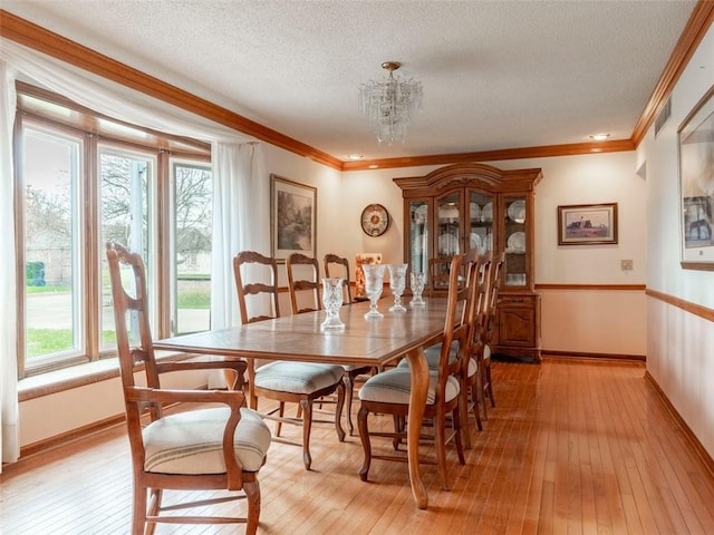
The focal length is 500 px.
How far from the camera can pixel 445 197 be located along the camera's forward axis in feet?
18.6

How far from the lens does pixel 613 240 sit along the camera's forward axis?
17.5 feet

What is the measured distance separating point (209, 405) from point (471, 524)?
2270 mm

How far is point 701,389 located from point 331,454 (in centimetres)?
205

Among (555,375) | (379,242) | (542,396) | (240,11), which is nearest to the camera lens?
(240,11)

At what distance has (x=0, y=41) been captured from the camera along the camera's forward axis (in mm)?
2375

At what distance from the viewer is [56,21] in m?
2.60

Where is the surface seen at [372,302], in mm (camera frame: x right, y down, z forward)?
(88, 206, 2922)

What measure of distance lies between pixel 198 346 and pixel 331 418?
1746 mm

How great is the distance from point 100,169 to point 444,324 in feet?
9.06

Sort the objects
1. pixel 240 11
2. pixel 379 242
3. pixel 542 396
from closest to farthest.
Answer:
pixel 240 11
pixel 542 396
pixel 379 242

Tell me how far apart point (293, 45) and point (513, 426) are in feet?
8.97

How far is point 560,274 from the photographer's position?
5.55 metres

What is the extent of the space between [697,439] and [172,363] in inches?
110

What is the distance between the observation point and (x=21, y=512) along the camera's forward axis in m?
2.13

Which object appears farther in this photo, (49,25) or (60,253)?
(60,253)

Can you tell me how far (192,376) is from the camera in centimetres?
405

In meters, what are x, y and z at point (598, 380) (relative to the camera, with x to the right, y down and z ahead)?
(2.15, 1.01, 4.44)

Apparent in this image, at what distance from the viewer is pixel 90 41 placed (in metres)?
2.82

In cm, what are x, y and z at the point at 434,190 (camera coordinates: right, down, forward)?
(88, -88, 569)

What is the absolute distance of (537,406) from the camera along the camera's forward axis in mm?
3672

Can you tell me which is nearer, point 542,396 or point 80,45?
point 80,45

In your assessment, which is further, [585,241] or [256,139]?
[585,241]
